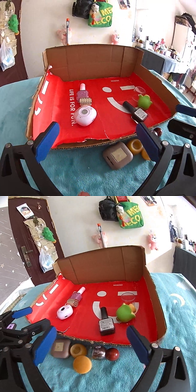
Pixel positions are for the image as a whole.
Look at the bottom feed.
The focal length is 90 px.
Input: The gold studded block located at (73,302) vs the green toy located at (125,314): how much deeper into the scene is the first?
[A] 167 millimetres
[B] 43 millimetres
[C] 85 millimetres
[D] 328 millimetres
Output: C
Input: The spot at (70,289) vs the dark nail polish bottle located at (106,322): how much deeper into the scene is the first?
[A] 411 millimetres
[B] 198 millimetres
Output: B
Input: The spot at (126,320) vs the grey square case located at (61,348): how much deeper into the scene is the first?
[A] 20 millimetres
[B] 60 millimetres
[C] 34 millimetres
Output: C
